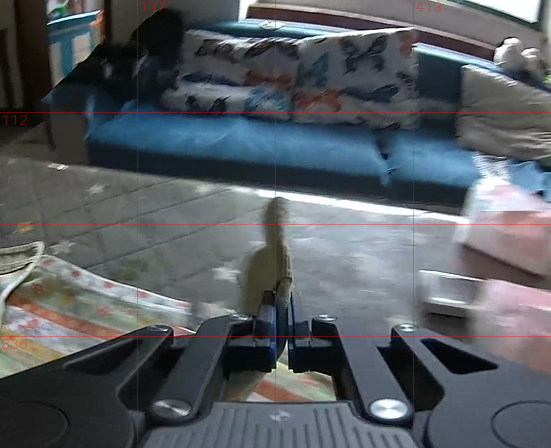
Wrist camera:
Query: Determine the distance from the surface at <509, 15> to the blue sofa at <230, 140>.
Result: approx 7.4 ft
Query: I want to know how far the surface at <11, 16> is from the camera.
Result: Close to 5.7 ft.
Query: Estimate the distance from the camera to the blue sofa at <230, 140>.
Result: That's 4.3 ft.
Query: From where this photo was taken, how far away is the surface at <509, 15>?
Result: 6.3 ft, roughly.
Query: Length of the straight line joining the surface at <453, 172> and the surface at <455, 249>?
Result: roughly 3.4 ft
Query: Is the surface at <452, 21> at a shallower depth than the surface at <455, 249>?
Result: No.
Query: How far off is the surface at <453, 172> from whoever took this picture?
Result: That's 4.2 ft.
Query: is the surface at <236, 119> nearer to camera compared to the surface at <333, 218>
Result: No.
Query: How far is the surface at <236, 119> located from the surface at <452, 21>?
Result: Roughly 5.6 ft.
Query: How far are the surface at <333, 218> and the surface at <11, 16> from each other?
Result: Straight line: 8.8 ft.
